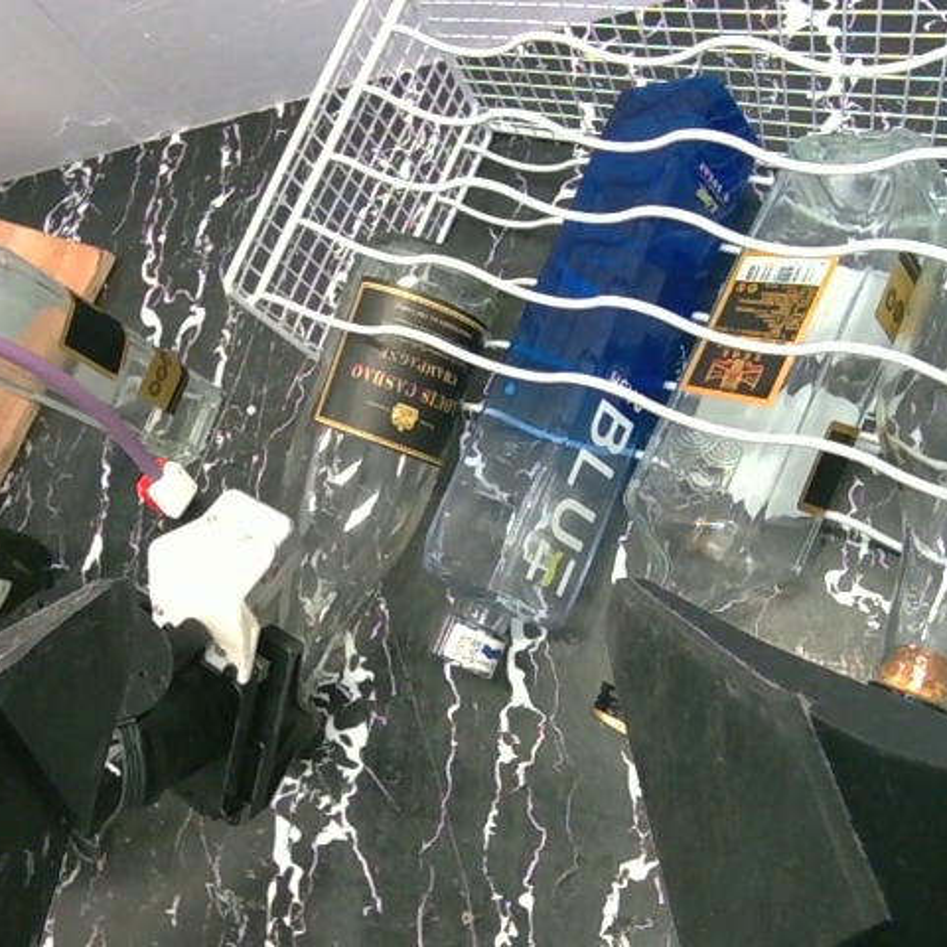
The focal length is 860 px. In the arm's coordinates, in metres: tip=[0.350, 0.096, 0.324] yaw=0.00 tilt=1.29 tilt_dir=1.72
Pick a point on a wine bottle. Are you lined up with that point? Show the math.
Wine bottle: pixel (375, 425)
Spot straight below the gripper: (668, 734)
Error right in the picture ≈ -0.113 m
Error up in the picture ≈ 0.154 m
Picture right, in the arm's axes = (cos(yaw), sin(yaw)) = (cos(0.00), sin(0.00)) = (1.000, 0.000)
Picture up, in the arm's axes = (-sin(yaw), cos(yaw)) = (0.000, 1.000)
Move = error right × picture right + error up × picture up = -0.113 × (1.000, 0.000) + 0.154 × (0.000, 1.000) = (-0.113, 0.154) m
Target = tip + move = (0.350, 0.096) + (-0.113, 0.154) = (0.237, 0.250) m
Length of the move = √((-0.113)² + 0.154²) = 0.191 m
Lined up (within 0.02 m)? 0.191 ≥ 0.02, so no
